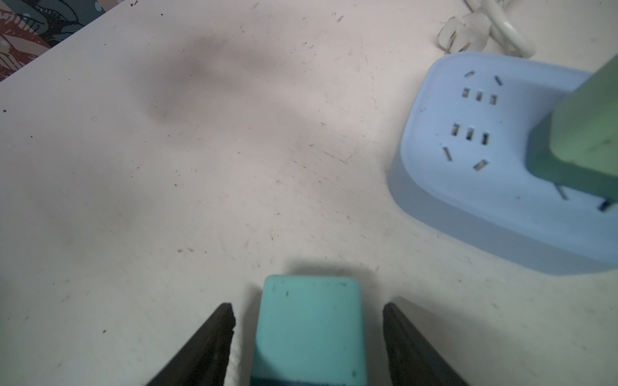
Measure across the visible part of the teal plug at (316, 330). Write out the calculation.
Physical size ≈ 3.7 cm
Edges: (257, 330), (363, 330)
Size in the image = 363 - 257 = 106 px
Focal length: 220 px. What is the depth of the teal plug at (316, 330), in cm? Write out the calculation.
Distance from the camera = focal length * physical size / size in the image = 220 * 3.7 / 106 = 7.7 cm
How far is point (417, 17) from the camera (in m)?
0.193
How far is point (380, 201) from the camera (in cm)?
12.4
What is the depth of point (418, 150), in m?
0.100
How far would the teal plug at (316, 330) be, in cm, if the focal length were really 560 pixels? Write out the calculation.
Distance from the camera = focal length * physical size / size in the image = 560 * 3.7 / 106 = 19.5 cm
